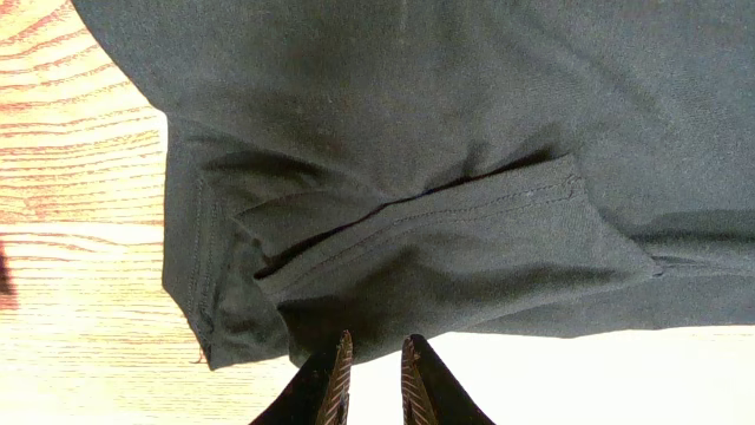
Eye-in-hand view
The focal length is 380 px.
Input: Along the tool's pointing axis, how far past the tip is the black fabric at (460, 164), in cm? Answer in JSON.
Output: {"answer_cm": 9.2}
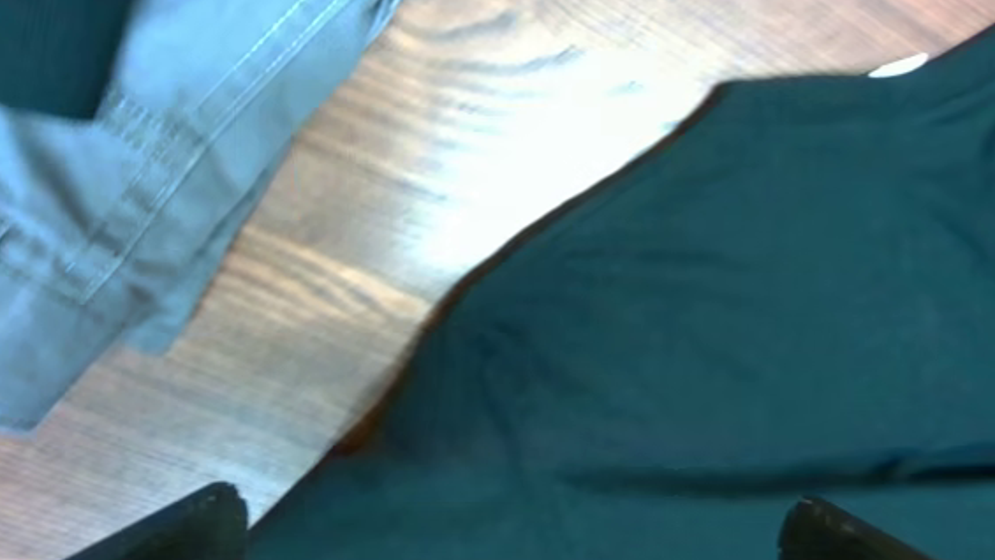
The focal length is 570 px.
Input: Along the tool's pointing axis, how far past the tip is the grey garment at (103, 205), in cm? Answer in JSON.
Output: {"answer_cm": 8.7}
